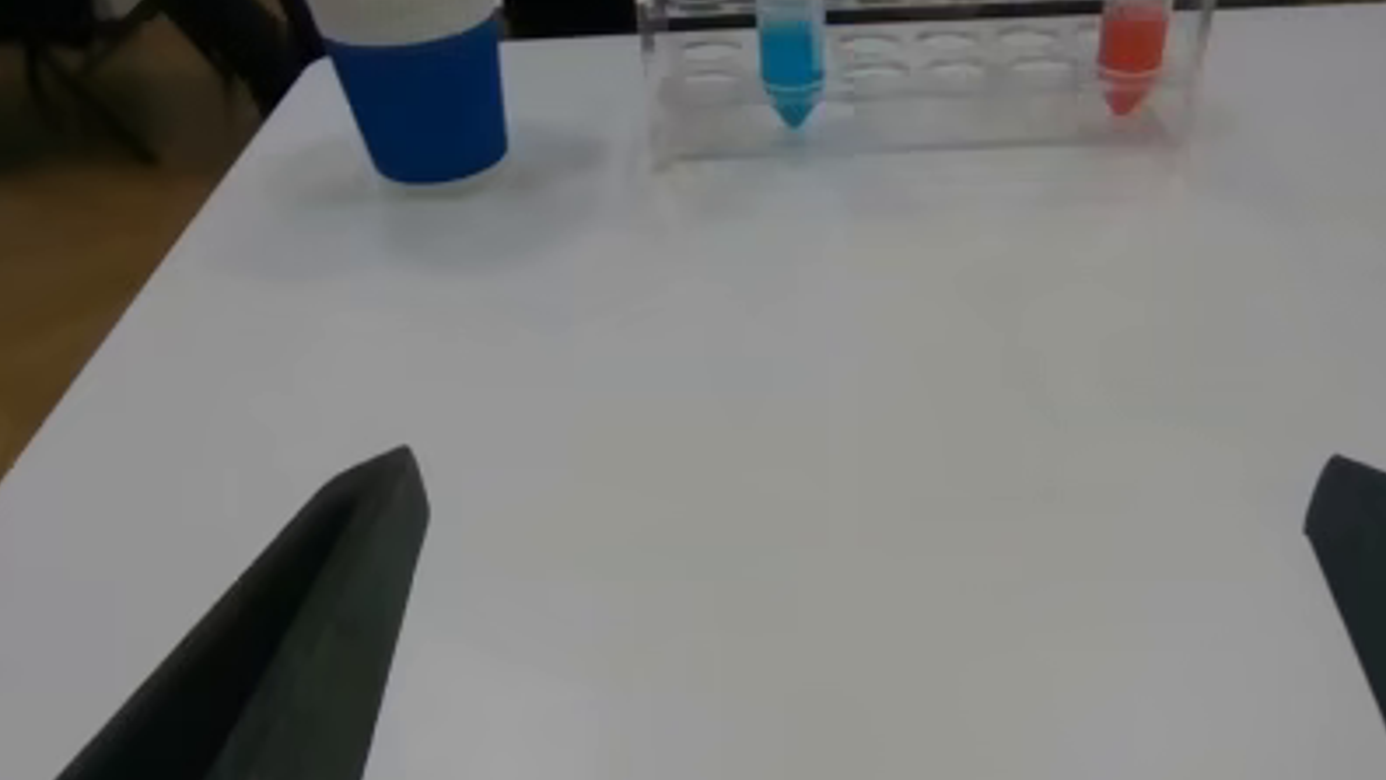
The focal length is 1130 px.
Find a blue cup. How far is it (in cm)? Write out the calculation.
Location: (414, 103)
Opposite edges: (337, 67), (497, 42)
Apparent span = sqrt((497 - 337)^2 + (67 - 42)^2) = 162 px
True span ≈ 6.2 cm
Depth = focal length * true span / apparent span = 1130 * 6.2 / 162 = 43.2 cm
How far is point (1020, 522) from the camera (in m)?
0.322
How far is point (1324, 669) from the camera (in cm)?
28.0
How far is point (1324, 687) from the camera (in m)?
0.276
